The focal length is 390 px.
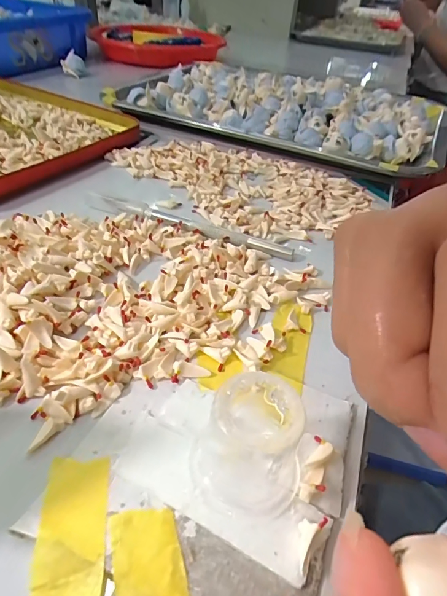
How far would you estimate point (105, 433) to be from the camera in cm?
14.6

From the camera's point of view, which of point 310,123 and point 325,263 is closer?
point 325,263

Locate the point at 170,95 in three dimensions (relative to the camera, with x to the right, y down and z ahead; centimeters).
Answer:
(-5.7, -21.9, 42.3)

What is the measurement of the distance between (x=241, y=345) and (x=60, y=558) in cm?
10.2

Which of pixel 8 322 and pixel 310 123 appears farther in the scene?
pixel 310 123

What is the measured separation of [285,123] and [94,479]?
34.3 cm

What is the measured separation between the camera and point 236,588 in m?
0.113

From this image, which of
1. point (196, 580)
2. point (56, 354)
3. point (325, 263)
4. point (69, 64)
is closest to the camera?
point (196, 580)

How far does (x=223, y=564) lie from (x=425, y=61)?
1380 millimetres

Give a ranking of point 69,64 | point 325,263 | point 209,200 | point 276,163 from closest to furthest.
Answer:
point 325,263, point 209,200, point 276,163, point 69,64

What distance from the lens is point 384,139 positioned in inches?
14.02

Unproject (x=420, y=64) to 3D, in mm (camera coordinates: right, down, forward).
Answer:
(580, -689, 1153)

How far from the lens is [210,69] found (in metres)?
0.502

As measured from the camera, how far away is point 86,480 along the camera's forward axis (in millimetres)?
131

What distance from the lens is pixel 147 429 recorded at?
0.146 meters

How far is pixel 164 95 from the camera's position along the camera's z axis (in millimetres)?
420

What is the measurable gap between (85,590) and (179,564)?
2.7 centimetres

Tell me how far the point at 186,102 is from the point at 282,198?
174 mm

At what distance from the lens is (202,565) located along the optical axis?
0.116 m

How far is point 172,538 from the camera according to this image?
12.1 centimetres

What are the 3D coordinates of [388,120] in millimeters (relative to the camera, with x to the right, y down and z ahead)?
(164, -177, 388)

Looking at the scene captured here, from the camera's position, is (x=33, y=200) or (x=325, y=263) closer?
(x=325, y=263)

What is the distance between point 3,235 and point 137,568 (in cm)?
18.6
